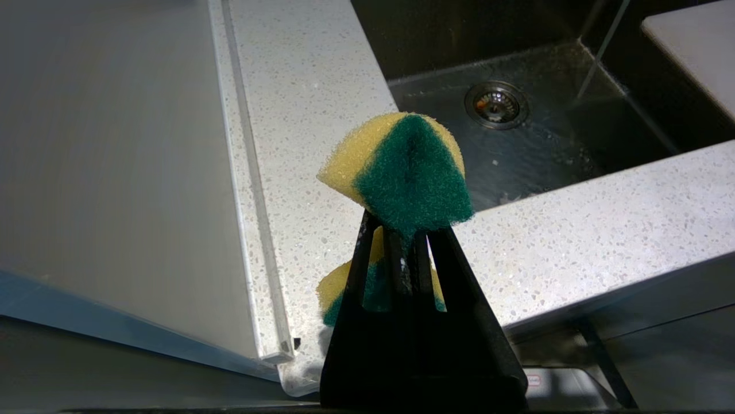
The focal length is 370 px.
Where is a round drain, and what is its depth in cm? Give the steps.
Position in the image: (496, 105)
Endpoints: (465, 105), (527, 105)
Size in the image = 527 - 465 = 62 px
True size ~ 11.7 cm
Depth = focal length * true size / size in the image = 370 * 11.7 / 62 = 69.8 cm
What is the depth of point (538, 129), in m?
0.673
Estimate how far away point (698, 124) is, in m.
0.591
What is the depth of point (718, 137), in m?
0.564
